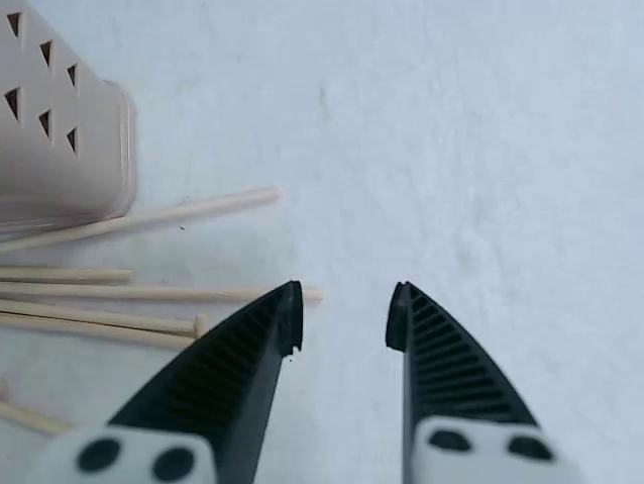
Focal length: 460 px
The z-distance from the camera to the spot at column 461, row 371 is 98 mm.
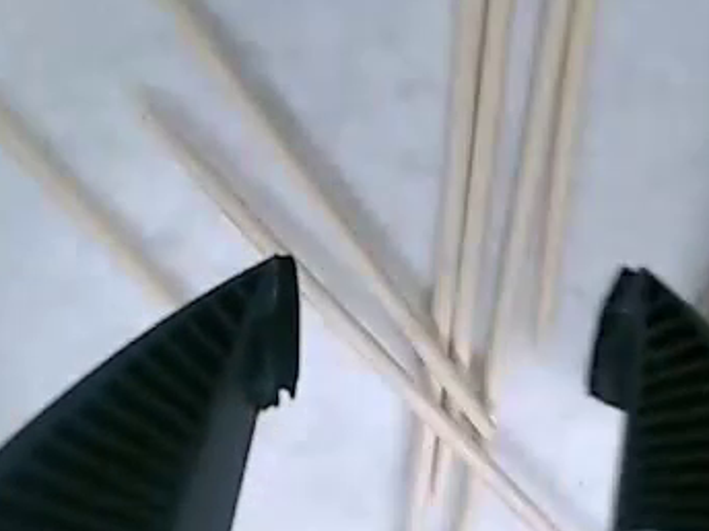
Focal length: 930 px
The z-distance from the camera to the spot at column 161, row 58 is 208 mm.
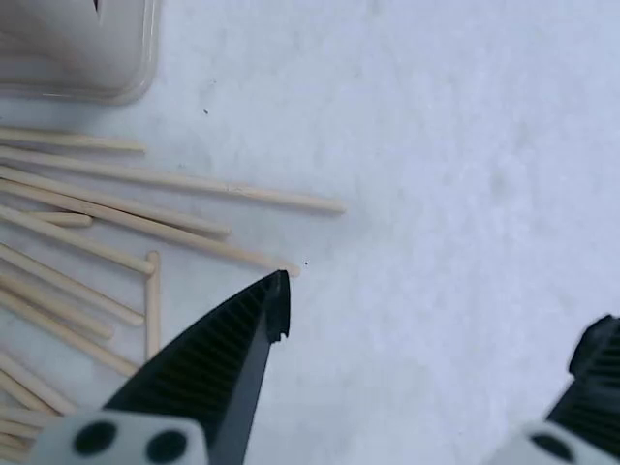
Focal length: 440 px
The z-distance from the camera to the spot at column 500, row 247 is 191 mm.
